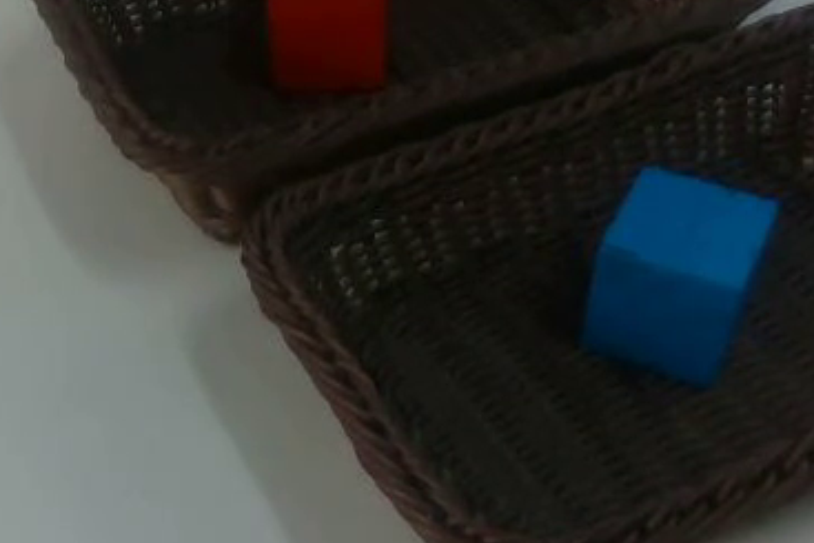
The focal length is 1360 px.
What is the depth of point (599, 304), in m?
0.492
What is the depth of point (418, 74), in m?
0.619
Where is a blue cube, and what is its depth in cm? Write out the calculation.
Pixel: (675, 267)
Opposite edges: (643, 367), (704, 182)
Size in the image = √((704 - 643)² + (367 - 182)²) = 195 px
True size ≈ 6.9 cm
Distance from the camera = focal length × true size / size in the image = 1360 × 6.9 / 195 = 48.1 cm
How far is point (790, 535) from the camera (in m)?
0.467
